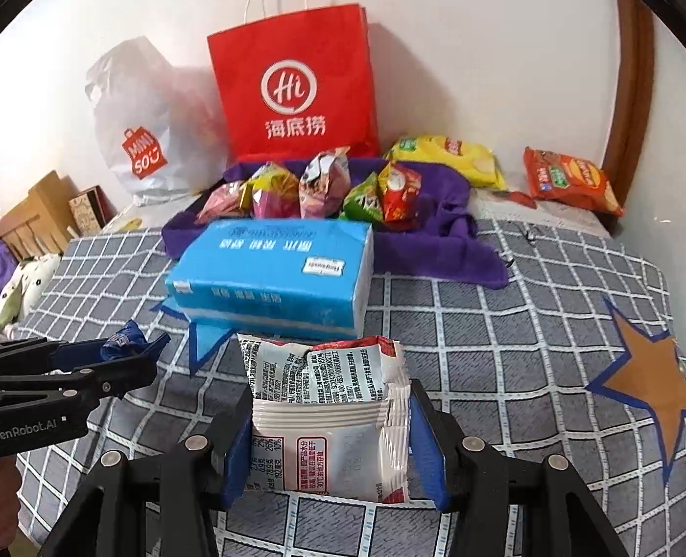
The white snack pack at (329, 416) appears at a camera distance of 90 mm.
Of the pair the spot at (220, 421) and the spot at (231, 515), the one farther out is the spot at (231, 515).
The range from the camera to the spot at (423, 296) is 252 mm.
